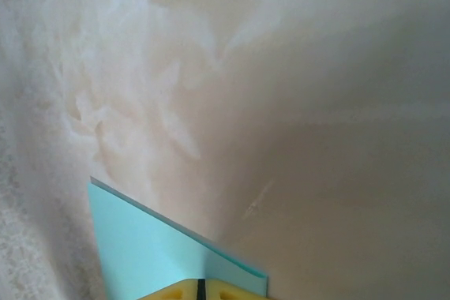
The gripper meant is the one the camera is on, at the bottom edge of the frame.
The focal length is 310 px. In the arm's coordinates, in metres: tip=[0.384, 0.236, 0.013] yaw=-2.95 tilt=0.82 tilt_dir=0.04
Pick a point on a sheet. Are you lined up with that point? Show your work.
Sheet: at (146, 253)
Spot straight below the gripper: (209, 290)
Gap right in the image ~ -0.033 m
Gap up in the image ~ -0.003 m
Image right, in the arm's axes = (cos(yaw), sin(yaw)) = (cos(-2.95), sin(-2.95)) = (-0.982, -0.190)
Image up, in the arm's axes = (-sin(yaw), cos(yaw)) = (0.190, -0.982)
Move = gap right * image right + gap up * image up = -0.033 * (-0.982, -0.190) + (-0.003) * (0.190, -0.982) = (0.032, 0.009) m
Goal = tip + move = (0.384, 0.236) + (0.032, 0.009) = (0.416, 0.245) m
Distance to move = sqrt(0.032**2 + 0.009**2) = 0.033 m
Lined up (within 0.02 m)? 0.033 >= 0.02, so no
